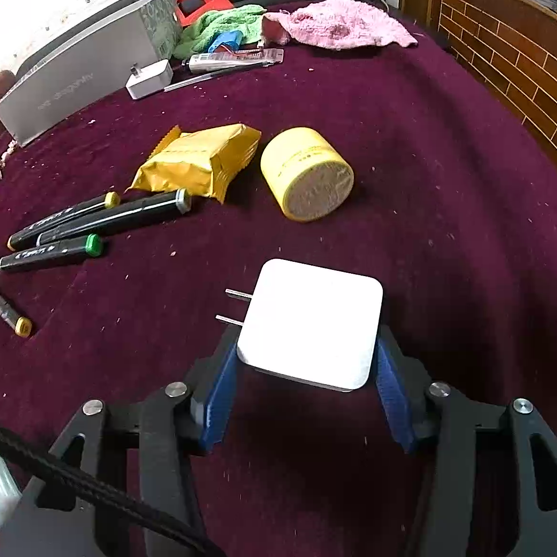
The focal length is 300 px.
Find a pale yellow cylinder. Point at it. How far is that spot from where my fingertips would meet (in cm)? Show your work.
Where the fingertips would meet: pixel (308, 341), depth ≈ 12.9 cm
Pale yellow cylinder: pixel (308, 177), depth ≈ 13.1 cm
Forward = object depth - fingertip depth = 13.1 - 12.9 = 0.2 cm
Right of the fingertips ≈ 0.0 cm
Down from the fingertips ≈ -7.4 cm
Distance = sqrt(forward^2 + right^2 + down^2) = sqrt(0.2^2 + 0.0^2 + (-7.4)^2) = 7.4 cm
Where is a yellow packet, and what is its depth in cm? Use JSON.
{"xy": [202, 162], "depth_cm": 14.6}
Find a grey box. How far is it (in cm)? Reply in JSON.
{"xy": [91, 65], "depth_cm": 22.7}
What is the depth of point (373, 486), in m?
0.094
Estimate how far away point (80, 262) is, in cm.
16.1
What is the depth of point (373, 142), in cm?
18.2
